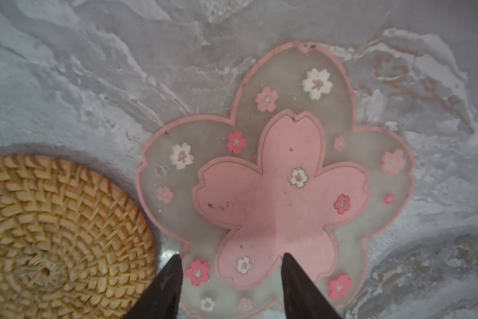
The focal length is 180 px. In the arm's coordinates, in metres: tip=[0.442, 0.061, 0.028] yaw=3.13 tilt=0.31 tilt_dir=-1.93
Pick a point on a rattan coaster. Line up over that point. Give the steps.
Rattan coaster: pixel (60, 250)
Where the gripper would land: (226, 251)
Error right in the picture ≈ -0.083 m
Error up in the picture ≈ 0.009 m
Picture right, in the arm's axes = (cos(yaw), sin(yaw)) = (cos(3.13), sin(3.13)) = (-1.000, 0.012)
Picture up, in the arm's axes = (-sin(yaw), cos(yaw)) = (-0.012, -1.000)
Move = error right × picture right + error up × picture up = -0.083 × (-1.000, 0.012) + 0.009 × (-0.012, -1.000) = (0.083, -0.010) m
New position = tip + move = (0.442, 0.061) + (0.083, -0.010) = (0.525, 0.051) m
Distance to move = √(0.083² + (-0.010)²) = 0.084 m
Already lined up (within 0.02 m)? 0.084 ≥ 0.02, so no
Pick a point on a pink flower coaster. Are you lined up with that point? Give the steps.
Pink flower coaster: pixel (262, 183)
Where the gripper would land: (226, 251)
Error right in the picture ≈ 0.020 m
Error up in the picture ≈ 0.037 m
Picture right, in the arm's axes = (cos(yaw), sin(yaw)) = (cos(3.13), sin(3.13)) = (-1.000, 0.012)
Picture up, in the arm's axes = (-sin(yaw), cos(yaw)) = (-0.012, -1.000)
Move = error right × picture right + error up × picture up = 0.020 × (-1.000, 0.012) + 0.037 × (-0.012, -1.000) = (-0.020, -0.037) m
New position = tip + move = (0.442, 0.061) + (-0.020, -0.037) = (0.422, 0.024) m
Distance to move = √((-0.020)² + (-0.037)²) = 0.042 m
Lined up (within 0.02 m)? 0.042 ≥ 0.02, so no
